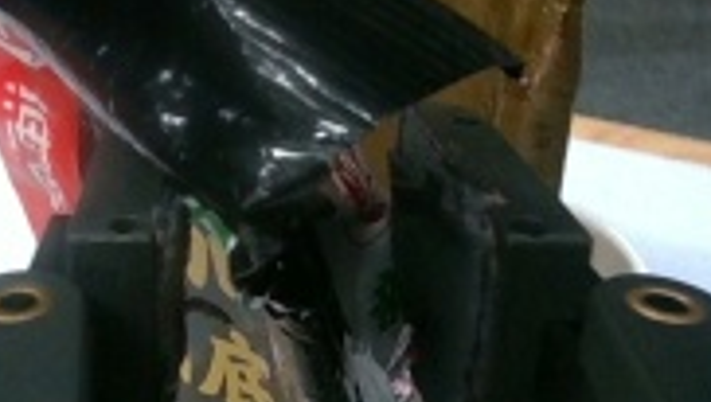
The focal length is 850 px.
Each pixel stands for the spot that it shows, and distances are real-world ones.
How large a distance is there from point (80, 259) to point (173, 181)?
1.4cm

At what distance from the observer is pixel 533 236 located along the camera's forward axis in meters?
0.08

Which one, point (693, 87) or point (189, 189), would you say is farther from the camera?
point (693, 87)

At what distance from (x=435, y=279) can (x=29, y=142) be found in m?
0.10

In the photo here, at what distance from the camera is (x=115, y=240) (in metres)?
0.07

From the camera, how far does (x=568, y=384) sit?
0.08 m

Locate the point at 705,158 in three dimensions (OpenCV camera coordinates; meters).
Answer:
(0.134, -0.018, 0.361)

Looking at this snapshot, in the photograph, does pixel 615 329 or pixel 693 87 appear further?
pixel 693 87

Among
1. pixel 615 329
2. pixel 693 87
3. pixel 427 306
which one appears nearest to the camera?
pixel 615 329

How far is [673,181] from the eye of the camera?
343 mm

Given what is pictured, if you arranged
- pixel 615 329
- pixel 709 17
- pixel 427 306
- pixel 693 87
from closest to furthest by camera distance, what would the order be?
pixel 615 329 → pixel 427 306 → pixel 693 87 → pixel 709 17

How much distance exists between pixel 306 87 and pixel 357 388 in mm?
33

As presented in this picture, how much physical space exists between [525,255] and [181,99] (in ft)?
0.11

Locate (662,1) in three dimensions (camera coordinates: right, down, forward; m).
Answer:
(0.524, -0.352, 1.571)

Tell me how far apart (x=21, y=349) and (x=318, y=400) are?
0.121ft

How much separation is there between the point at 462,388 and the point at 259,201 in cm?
2.7

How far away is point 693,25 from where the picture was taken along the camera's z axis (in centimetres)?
151.3

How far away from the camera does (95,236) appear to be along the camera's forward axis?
2.86 inches

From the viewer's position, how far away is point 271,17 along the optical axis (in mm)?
82

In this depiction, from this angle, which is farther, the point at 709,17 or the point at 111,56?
the point at 709,17

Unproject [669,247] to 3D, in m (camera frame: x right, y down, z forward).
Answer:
(0.106, 0.015, 0.320)

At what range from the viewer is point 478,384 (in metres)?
0.08

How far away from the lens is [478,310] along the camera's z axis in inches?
3.20
